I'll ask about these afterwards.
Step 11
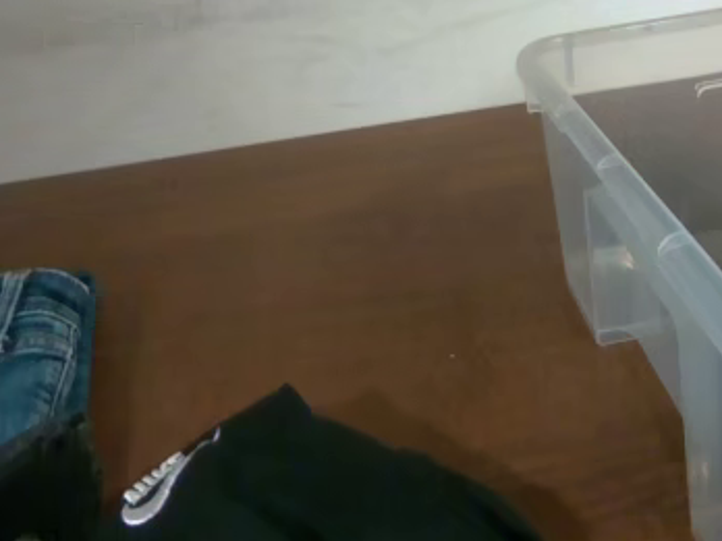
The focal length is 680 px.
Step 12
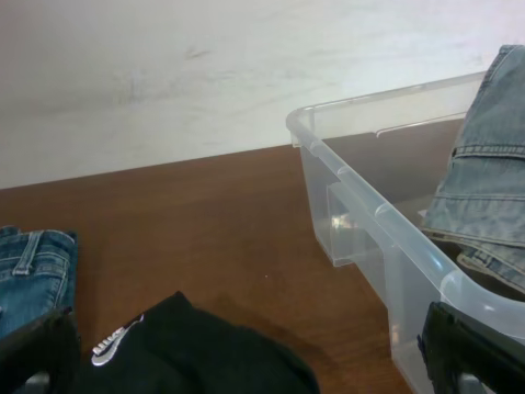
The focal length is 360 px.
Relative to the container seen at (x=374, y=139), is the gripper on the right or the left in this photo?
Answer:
left
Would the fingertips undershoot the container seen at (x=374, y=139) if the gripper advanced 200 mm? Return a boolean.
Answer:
true
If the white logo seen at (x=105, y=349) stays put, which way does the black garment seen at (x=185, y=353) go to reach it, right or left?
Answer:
left
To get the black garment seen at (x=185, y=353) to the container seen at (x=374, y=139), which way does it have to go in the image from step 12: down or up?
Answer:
up
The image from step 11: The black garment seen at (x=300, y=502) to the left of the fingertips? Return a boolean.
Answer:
true
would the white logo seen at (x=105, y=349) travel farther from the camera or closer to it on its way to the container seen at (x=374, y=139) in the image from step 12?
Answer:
farther
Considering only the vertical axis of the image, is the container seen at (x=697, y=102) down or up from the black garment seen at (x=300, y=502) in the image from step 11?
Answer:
up
